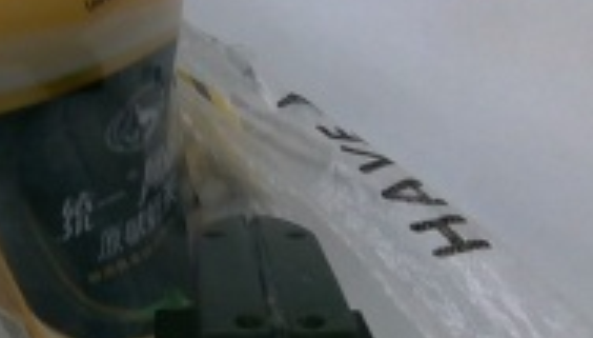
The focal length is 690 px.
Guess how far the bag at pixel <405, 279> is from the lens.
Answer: 20.2 cm.
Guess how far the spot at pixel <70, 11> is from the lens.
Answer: 8.6 cm.
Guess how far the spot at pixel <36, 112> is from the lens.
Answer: 9.4 cm.
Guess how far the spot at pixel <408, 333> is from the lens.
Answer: 19.3 cm.
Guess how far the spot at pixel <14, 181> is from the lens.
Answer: 10.4 cm.
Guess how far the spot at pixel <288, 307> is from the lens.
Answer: 8.3 cm.
